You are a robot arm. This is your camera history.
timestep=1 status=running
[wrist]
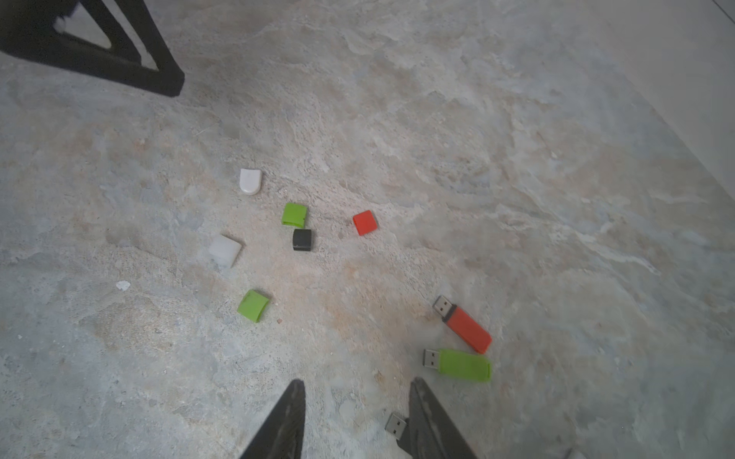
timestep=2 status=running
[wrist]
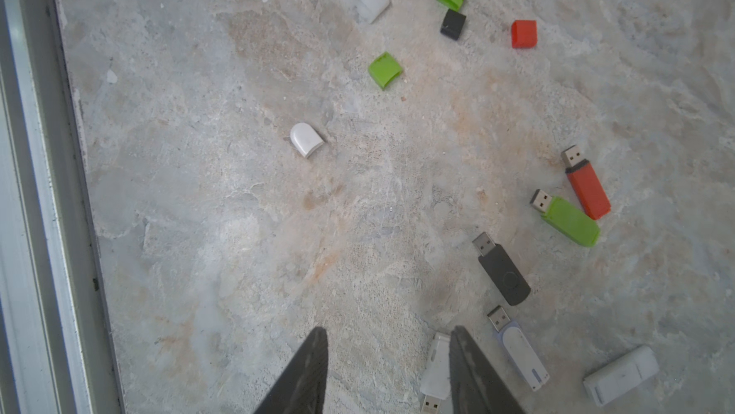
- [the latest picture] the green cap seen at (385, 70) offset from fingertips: 0.3 centimeters to the left / 6.3 centimeters up / 15.0 centimeters forward
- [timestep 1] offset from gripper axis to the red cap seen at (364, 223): 0.5 centimeters to the right / 0.1 centimeters up
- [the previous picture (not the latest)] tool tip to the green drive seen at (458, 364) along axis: 8.2 centimeters
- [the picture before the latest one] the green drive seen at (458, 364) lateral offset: 8.0 centimeters to the right
